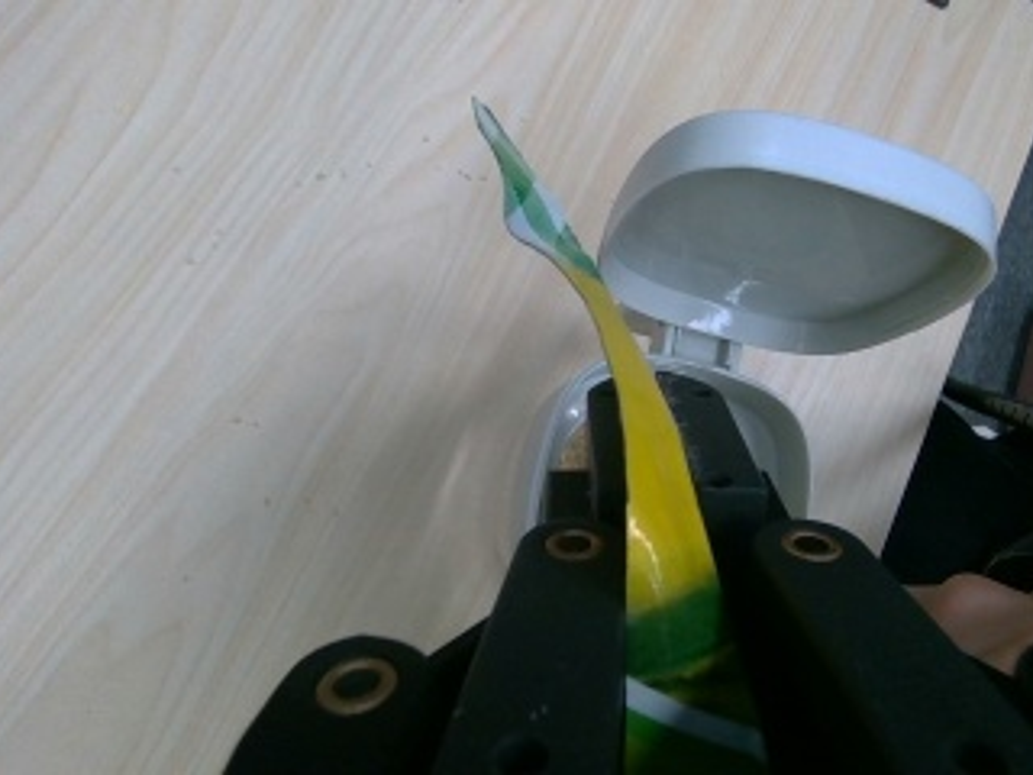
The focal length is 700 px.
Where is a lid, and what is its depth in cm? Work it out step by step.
Location: (798, 240)
Edges: (623, 190), (982, 286)
Size in pixels = √((982 - 623)² + (286 - 190)²) = 372 px
Physical size ≈ 7.3 cm
Depth = focal length · physical size / size in pixels = 700 · 7.3 / 372 = 13.7 cm
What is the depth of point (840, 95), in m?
0.338
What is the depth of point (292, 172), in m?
0.278
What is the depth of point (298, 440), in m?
0.261
